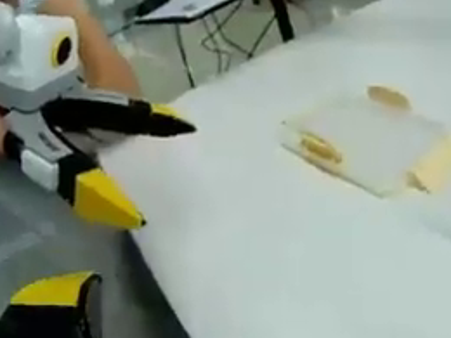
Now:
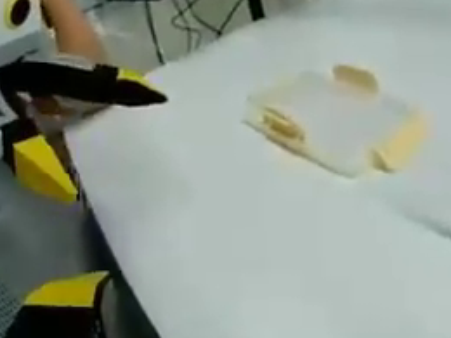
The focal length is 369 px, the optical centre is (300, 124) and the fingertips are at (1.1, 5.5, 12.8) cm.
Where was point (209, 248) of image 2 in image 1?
[248, 269]
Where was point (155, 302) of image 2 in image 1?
[192, 319]
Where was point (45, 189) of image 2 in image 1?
[104, 218]
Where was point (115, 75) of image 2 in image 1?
[148, 109]
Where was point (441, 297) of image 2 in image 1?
out of view
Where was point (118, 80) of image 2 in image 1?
[152, 114]
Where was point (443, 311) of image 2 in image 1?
out of view
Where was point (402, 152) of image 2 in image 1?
[436, 170]
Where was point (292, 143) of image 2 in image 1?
[329, 164]
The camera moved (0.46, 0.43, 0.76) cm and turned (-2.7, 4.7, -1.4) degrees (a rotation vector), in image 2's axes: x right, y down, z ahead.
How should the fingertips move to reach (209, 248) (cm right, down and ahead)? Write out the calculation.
Same point in image 1: (248, 269)
Lens distortion: too large to triangulate
Estimated depth ≈ 25.4 cm
Right of the camera ≈ -6.7 cm
Down from the camera ≈ 9.1 cm
From the fingertips = (right, down, depth) - fingertips = (-6.7, 9.1, 25.4) - (1.1, 5.5, 12.8) = (-7.8, 3.6, 12.6) cm
If I closed now, would that point be between the fingertips? no
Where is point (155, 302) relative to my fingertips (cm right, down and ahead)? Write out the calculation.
Same point in image 1: (192, 319)
Lens distortion: too large to triangulate
Estimated depth ≈ 21.9 cm
Right of the camera ≈ -10.0 cm
Down from the camera ≈ 12.3 cm
From the fingertips = (right, down, depth) - fingertips = (-10.0, 12.3, 21.9) - (1.1, 5.5, 12.8) = (-11.1, 6.8, 9.1) cm
If I closed now, would that point be between the fingertips? no
